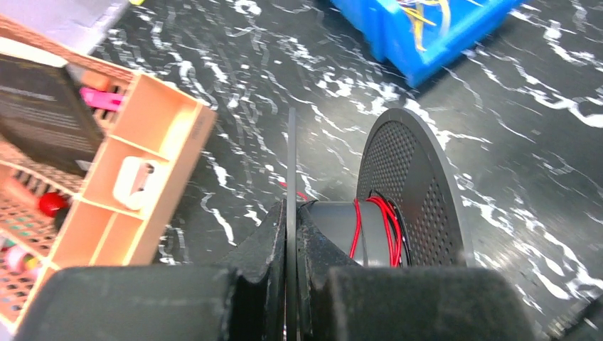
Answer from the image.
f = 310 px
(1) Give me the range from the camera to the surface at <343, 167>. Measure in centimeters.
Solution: I'd say 36.1 centimeters.
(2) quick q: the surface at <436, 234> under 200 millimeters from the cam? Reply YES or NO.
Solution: YES
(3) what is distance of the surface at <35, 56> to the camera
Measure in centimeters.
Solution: Estimated at 26.7 centimeters.
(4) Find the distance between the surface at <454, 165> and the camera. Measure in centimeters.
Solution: The camera is 32.7 centimeters from the surface at <454, 165>.
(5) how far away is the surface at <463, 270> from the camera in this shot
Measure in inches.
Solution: About 1.3 inches from the camera.
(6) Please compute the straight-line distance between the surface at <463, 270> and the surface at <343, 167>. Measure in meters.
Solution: It comes to 0.330 meters.
